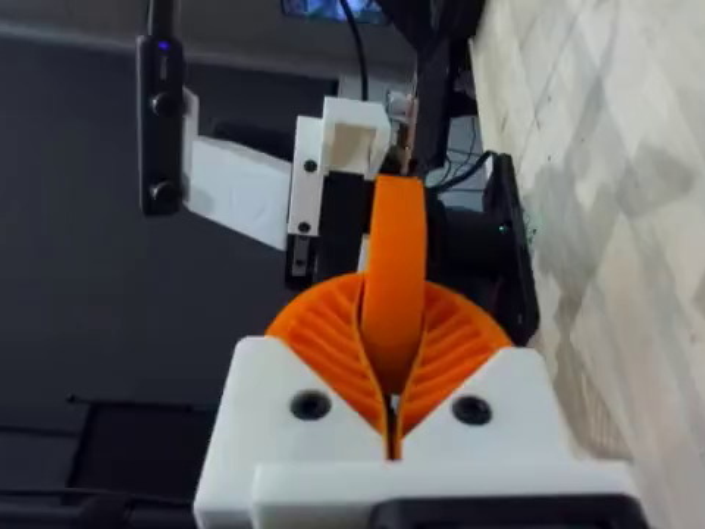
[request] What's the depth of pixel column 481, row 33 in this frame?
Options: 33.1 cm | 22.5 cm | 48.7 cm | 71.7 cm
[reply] 71.7 cm
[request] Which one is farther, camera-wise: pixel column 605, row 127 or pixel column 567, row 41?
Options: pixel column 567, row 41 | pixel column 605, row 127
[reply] pixel column 567, row 41
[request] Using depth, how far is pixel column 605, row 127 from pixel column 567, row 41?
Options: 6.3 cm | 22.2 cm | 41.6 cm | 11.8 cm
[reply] 11.8 cm
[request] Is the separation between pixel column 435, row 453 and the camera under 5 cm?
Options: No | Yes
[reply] No
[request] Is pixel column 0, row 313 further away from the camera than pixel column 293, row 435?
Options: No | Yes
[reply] Yes
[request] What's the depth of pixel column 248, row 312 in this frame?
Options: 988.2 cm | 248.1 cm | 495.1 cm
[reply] 248.1 cm
